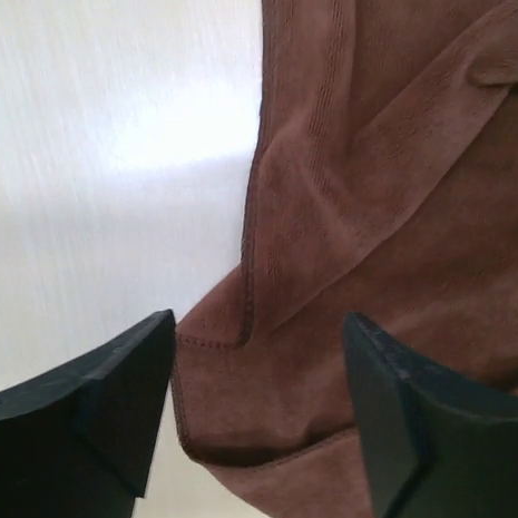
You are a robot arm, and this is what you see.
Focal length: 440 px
Relative to the end effector, the brown towel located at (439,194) falls on the right.
